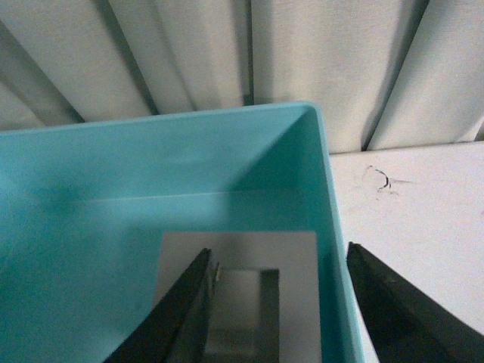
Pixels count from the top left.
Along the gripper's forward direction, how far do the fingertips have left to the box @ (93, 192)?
20.0 centimetres.
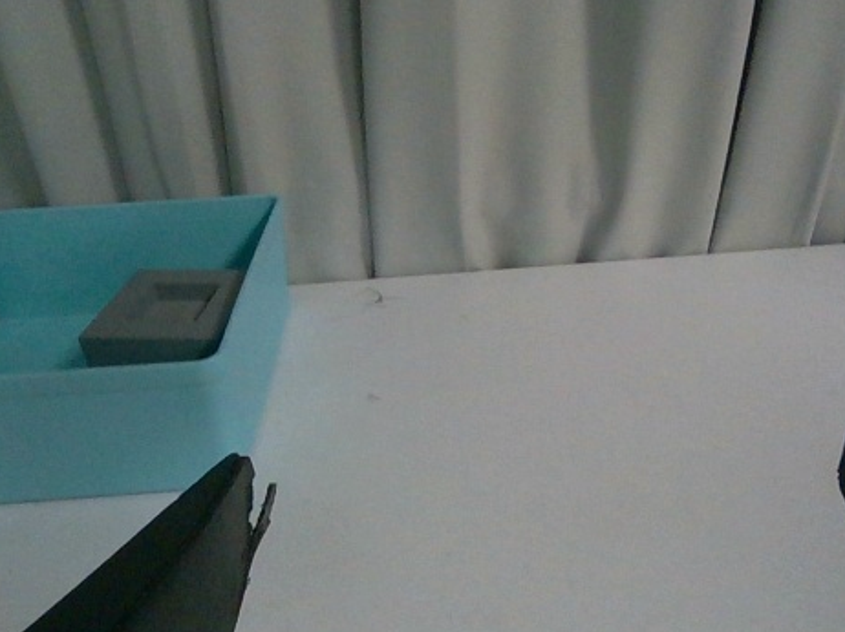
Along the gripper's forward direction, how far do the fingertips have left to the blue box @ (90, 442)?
25.2 centimetres.
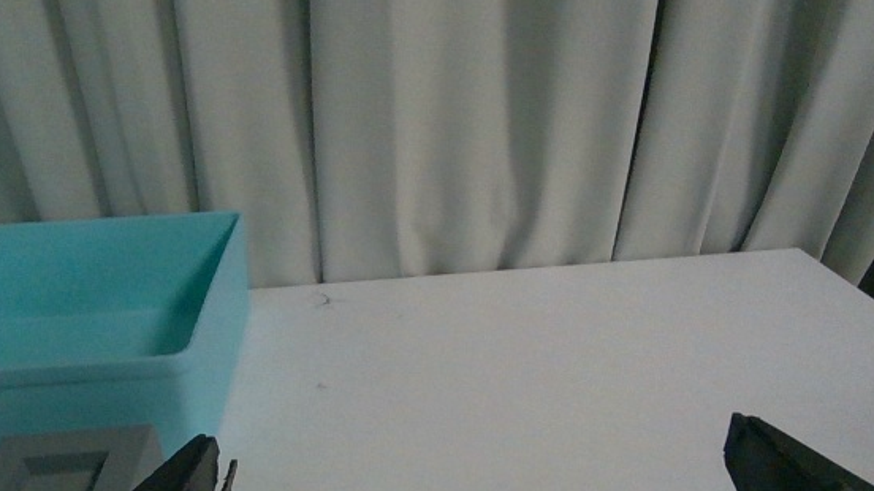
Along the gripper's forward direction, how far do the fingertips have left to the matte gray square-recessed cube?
17.9 centimetres.
